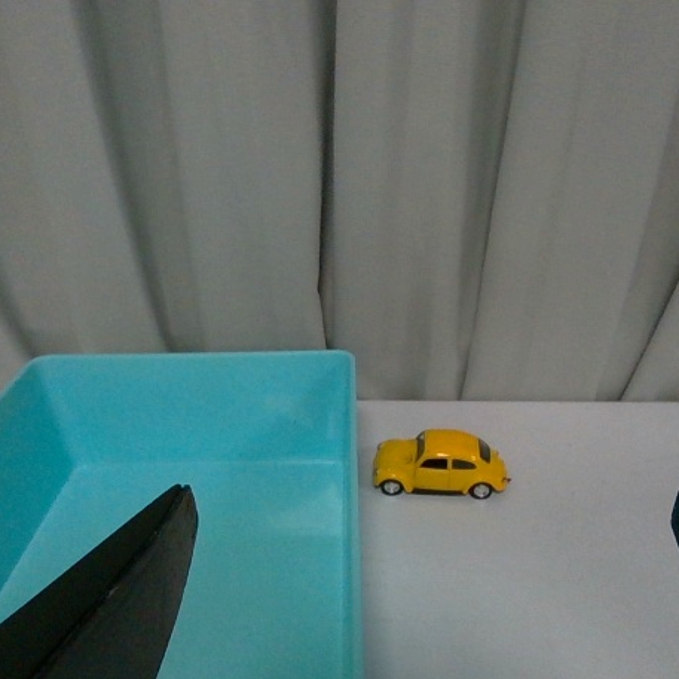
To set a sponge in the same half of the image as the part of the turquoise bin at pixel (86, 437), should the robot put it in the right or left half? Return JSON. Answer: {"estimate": "left"}
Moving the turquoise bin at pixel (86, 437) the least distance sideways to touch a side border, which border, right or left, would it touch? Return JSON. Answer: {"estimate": "left"}
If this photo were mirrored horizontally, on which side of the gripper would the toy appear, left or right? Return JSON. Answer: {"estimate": "left"}
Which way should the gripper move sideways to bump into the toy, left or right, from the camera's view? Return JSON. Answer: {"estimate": "right"}
